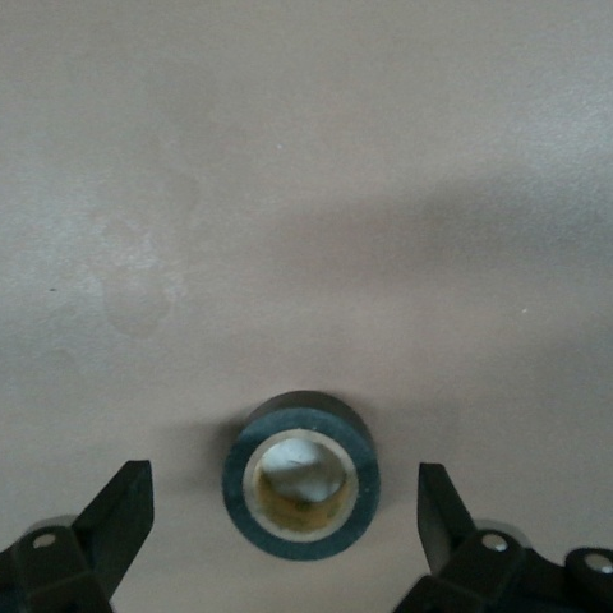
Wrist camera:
(1) Estimate the sideways and vertical offset of the upright tape roll @ 299,475 from the gripper's line of sight. Give it in centimetres.
Solution: 0.4 centimeters to the right and 0.1 centimeters up
